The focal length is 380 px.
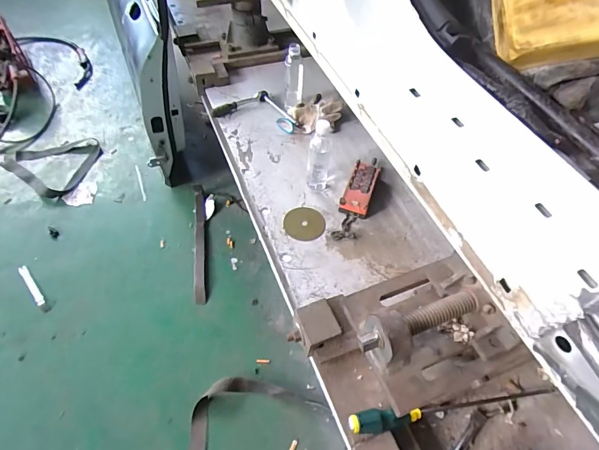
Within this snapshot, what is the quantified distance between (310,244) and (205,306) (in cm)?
65.2

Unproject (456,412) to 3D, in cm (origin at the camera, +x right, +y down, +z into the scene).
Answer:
(29.1, 34.8, 70.8)

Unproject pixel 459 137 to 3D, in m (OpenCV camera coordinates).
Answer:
(0.203, -0.110, 0.483)

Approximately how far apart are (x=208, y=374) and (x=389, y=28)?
1.119m

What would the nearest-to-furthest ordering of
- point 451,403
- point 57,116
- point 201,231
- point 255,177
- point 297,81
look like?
point 451,403, point 255,177, point 297,81, point 201,231, point 57,116

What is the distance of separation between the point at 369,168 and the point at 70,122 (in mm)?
1969

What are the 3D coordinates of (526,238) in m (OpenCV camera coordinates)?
(0.247, 0.015, 0.416)

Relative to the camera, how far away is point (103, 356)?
1.301 metres

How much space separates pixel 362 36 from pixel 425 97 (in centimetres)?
16.6

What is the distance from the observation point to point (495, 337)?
51.8 cm

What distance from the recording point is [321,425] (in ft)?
3.783

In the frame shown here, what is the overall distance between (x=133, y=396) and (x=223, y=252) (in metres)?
0.590

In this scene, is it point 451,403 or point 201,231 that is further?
point 201,231

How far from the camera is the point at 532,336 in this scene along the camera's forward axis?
1.371 feet

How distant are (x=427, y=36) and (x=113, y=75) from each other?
8.202 feet

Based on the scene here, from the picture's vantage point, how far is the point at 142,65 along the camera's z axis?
53.39 inches

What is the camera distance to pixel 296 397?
119.9 centimetres

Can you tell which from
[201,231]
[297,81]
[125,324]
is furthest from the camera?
[201,231]

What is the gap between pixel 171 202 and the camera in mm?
1720

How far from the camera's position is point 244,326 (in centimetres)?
135.7

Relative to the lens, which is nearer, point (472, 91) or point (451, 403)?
point (472, 91)

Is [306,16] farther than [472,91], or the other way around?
[306,16]

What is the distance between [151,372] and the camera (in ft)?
4.125
